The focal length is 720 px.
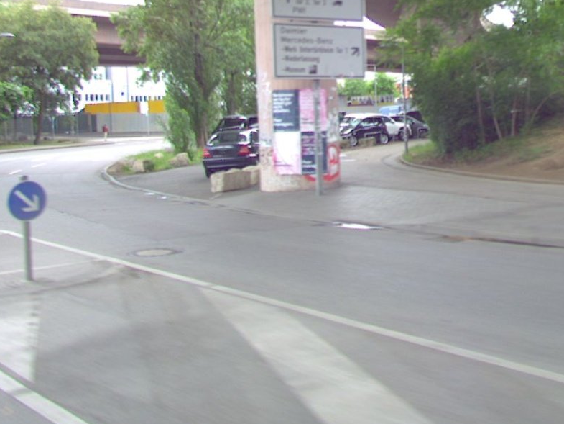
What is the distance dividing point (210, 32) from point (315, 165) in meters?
24.1

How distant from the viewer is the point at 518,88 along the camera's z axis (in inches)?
763

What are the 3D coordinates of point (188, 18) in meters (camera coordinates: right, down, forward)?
(-5.20, -10.61, 40.78)

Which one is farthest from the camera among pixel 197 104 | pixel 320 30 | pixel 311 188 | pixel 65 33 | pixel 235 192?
pixel 65 33

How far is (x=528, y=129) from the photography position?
21.9 meters

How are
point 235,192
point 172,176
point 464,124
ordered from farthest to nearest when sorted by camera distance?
point 172,176, point 464,124, point 235,192

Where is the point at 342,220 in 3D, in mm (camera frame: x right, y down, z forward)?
(1075, 143, 12637)

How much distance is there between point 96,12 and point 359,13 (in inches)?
2756

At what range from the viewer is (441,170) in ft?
67.6

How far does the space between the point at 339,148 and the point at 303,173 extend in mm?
1264

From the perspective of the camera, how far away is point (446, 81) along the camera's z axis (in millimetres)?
23037

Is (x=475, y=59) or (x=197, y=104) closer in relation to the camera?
(x=475, y=59)

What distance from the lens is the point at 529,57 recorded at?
2019 centimetres

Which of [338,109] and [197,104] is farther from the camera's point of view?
[197,104]

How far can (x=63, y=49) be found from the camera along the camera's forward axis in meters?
64.2

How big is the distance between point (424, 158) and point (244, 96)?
105 feet

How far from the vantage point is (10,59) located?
6318 cm

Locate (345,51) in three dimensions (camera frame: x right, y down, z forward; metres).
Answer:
(1.46, -3.52, 15.98)

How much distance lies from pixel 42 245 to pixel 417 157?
18.3m

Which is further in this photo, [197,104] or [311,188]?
[197,104]

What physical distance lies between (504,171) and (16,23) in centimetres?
5550

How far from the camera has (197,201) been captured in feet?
57.9

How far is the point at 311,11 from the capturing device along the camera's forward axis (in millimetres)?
15532
